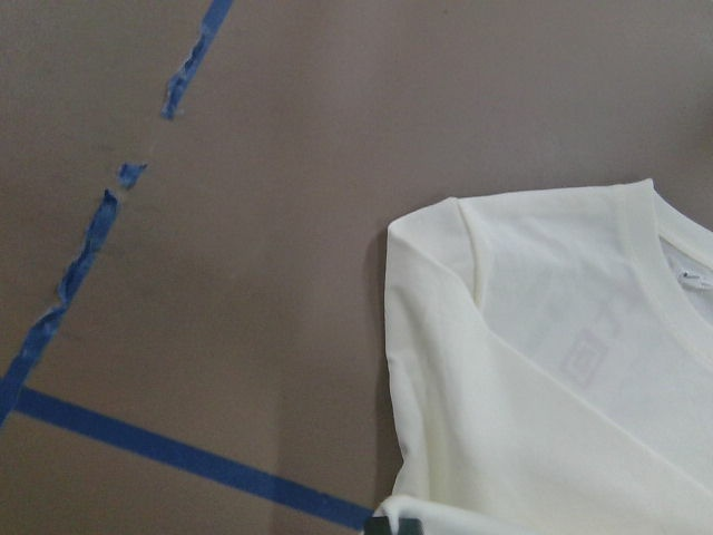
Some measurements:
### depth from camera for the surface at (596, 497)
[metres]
0.257 metres

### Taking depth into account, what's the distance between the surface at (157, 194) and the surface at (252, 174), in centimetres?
4.7 centimetres

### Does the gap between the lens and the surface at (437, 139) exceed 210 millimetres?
yes

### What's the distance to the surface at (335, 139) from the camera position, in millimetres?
284 millimetres

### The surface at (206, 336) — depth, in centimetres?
24.0 centimetres

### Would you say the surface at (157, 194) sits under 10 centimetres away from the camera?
no

